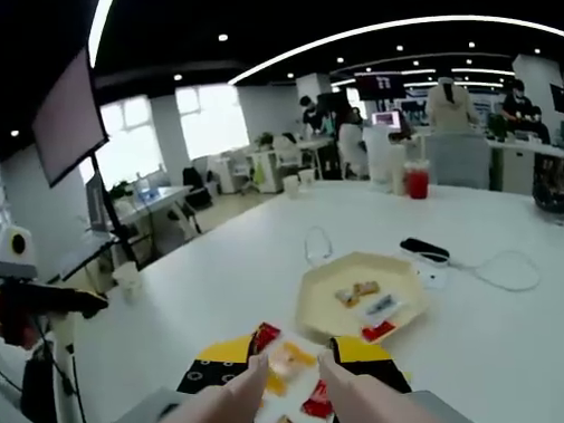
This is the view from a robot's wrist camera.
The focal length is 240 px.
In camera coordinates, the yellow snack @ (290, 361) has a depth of 25.9 cm.
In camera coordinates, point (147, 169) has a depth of 424.7 cm.
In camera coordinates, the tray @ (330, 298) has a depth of 37.3 cm.
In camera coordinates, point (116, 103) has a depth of 353.1 cm.
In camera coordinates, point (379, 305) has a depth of 31.3 cm.
